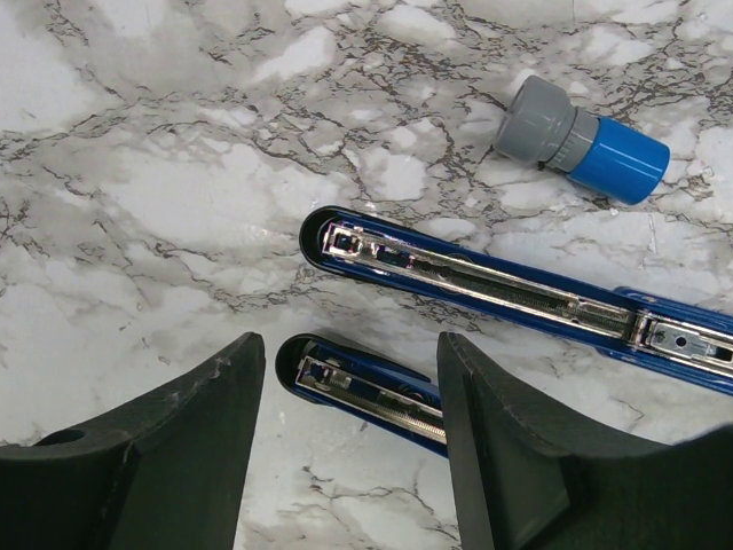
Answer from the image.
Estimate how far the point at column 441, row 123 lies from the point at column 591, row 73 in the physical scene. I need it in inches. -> about 2.7 inches
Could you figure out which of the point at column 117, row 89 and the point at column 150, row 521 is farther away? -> the point at column 117, row 89
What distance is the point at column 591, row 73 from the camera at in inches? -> about 8.5 inches
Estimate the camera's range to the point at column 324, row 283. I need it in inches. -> about 9.2 inches
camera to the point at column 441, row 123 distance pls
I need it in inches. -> about 8.8 inches
